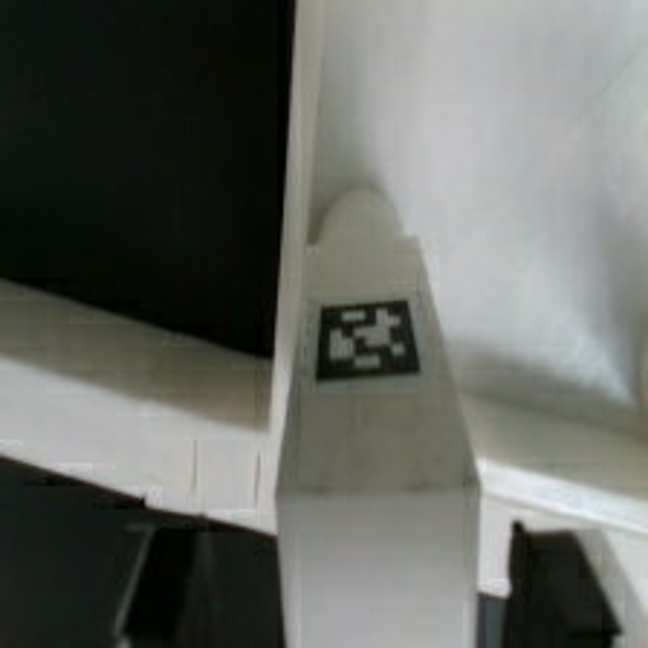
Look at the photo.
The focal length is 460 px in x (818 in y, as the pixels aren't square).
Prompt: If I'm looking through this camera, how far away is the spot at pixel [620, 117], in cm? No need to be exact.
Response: 14 centimetres

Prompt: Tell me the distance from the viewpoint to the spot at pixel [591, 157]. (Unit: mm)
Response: 145 millimetres

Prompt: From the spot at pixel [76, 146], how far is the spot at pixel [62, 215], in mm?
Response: 15 millimetres

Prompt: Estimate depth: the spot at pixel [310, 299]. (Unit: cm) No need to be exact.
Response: 11 centimetres

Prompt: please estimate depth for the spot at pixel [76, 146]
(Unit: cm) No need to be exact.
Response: 15 centimetres

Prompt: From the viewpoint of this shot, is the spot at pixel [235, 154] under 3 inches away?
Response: no

